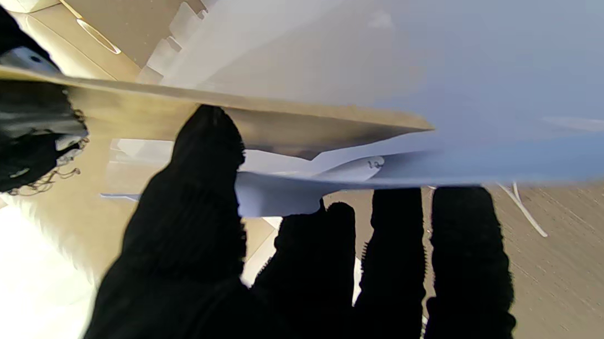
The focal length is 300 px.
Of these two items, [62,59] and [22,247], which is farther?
[62,59]

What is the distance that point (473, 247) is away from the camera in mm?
104

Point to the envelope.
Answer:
(276, 120)

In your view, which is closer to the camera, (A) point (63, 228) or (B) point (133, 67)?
(A) point (63, 228)

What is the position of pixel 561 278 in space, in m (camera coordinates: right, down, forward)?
(0.225, 0.094, 0.254)

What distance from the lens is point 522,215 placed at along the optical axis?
24.1cm

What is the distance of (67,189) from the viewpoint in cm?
45.7

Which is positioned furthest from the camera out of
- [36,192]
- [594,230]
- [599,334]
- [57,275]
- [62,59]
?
[62,59]

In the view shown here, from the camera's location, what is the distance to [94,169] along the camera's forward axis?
1.592 feet

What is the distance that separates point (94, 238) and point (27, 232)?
0.085m

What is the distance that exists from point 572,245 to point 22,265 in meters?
0.583

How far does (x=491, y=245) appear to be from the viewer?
0.105 meters

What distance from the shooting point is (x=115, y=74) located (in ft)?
2.012

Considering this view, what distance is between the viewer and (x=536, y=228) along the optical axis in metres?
0.240

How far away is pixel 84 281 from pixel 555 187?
0.496 m

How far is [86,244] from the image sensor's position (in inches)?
16.06

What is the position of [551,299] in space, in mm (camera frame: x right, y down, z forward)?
(233, 122, 275)

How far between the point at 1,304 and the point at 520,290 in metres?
0.565

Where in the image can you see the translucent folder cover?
[464,59]
